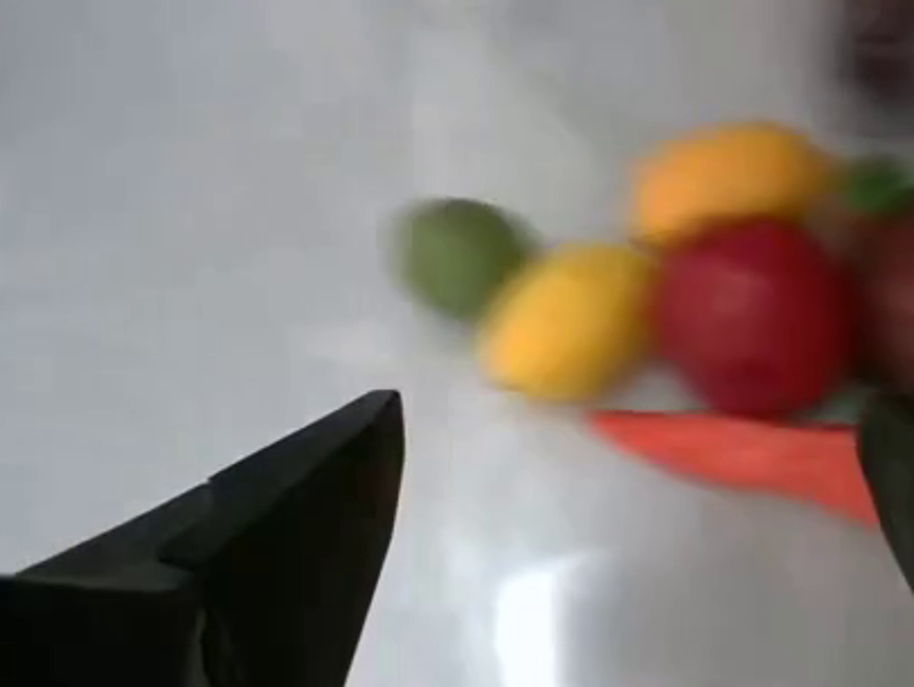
Q: Does nudging the yellow lemon near <563, 329> toward the left edge of the picture mean closing in on the carrot near <748, 453> sideways?
(A) yes
(B) no
A: B
Q: Suppose a detector swapped the horizontal pixel positions of the yellow lemon near <563, 329> and the carrot near <748, 453>, with x growing rightward. Would the x-value it gives the yellow lemon near <563, 329> be too large or too small?
(A) too small
(B) too large
A: B
